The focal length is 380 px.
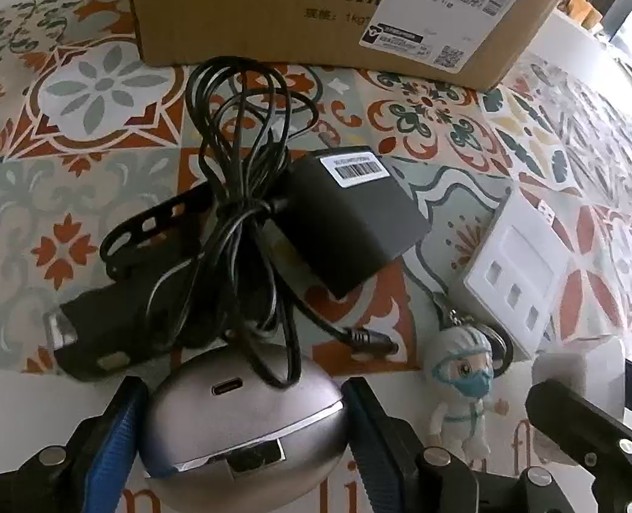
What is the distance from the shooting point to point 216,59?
12.0cm

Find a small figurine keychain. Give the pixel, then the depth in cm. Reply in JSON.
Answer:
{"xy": [461, 394], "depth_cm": 11.9}

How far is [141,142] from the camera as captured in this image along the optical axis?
0.153 m

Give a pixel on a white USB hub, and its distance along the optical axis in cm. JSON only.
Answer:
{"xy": [516, 272], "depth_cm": 15.4}

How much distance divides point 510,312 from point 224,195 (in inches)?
4.85

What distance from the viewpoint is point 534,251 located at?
0.163 m

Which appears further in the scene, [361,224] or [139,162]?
[139,162]

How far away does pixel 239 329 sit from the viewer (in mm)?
88

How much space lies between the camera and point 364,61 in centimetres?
19.6

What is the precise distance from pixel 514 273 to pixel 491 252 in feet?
0.049

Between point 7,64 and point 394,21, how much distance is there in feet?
0.781

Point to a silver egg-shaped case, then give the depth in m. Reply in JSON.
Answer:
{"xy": [242, 424], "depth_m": 0.088}

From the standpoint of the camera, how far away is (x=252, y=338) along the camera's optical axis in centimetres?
9.0

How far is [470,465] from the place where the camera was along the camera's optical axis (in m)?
0.130

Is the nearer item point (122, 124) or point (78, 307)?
point (78, 307)

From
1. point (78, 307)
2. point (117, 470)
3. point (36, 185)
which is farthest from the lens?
point (36, 185)

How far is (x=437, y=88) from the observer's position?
0.222m

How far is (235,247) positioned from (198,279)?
12mm

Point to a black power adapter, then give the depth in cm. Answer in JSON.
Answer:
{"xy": [345, 217], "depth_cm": 10.9}

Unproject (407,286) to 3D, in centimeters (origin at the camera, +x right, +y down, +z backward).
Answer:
(3.9, 1.2, -15.5)

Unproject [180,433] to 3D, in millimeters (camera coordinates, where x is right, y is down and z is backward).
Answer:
(-34, 46, -85)

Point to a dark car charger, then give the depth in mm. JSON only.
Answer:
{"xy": [108, 327], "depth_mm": 93}
